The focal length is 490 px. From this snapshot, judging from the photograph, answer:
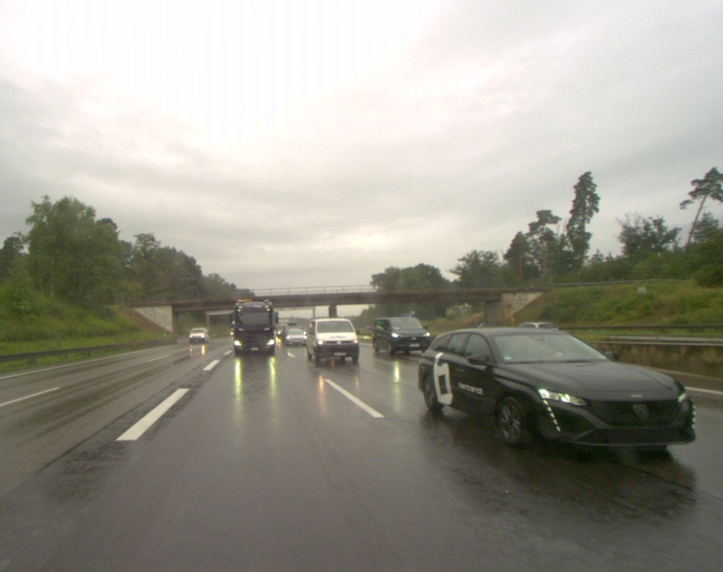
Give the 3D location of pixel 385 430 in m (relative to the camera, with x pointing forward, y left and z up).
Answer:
(7.69, -0.30, -2.26)

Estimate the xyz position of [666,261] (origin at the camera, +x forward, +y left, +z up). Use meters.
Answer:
(91.68, -46.44, 3.15)

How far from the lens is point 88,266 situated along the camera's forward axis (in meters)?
48.2

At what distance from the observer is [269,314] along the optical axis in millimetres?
30893

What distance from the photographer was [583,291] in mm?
67161

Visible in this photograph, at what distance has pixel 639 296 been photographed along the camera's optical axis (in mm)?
57013

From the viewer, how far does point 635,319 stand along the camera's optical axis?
54.8m

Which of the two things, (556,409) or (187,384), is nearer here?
(556,409)

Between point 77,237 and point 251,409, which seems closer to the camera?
point 251,409

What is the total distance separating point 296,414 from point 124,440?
10.7ft

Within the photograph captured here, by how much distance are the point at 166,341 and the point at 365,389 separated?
1861 inches

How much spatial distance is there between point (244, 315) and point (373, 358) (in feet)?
35.0

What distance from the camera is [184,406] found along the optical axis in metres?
9.87

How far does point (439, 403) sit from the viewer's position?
850 cm

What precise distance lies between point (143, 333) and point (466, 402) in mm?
51794

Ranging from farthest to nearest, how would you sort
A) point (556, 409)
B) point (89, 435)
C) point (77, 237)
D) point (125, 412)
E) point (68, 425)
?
point (77, 237) > point (125, 412) > point (68, 425) > point (89, 435) > point (556, 409)

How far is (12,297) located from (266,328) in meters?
20.6

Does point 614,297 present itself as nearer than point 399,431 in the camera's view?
No

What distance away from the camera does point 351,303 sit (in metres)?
77.3

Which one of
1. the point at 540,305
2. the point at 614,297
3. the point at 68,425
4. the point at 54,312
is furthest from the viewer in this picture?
the point at 540,305

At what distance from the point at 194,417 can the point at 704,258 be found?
9149cm

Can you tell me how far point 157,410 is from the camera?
9202 millimetres

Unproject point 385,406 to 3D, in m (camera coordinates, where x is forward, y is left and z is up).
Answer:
(9.87, -0.38, -2.41)
